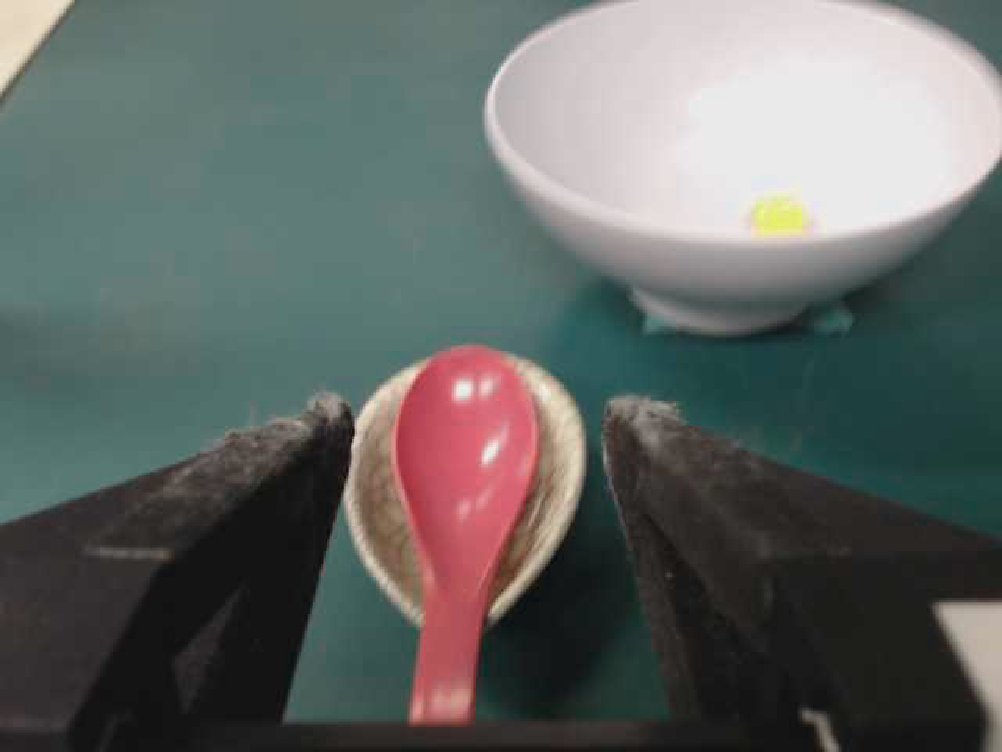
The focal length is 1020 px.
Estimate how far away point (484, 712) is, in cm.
24.0
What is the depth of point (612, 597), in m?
0.260
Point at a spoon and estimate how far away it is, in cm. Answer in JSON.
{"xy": [465, 455], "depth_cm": 26.6}
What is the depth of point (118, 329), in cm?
36.1
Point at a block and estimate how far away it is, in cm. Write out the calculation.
Location: (778, 215)
Edge pixels: (751, 218), (804, 214)
Apparent size = √((804 − 751)² + (218 − 214)²) = 53 px
Physical size ≈ 1.7 cm
Depth = focal length × physical size / apparent size = 1020 × 1.7 / 53 = 32.7 cm
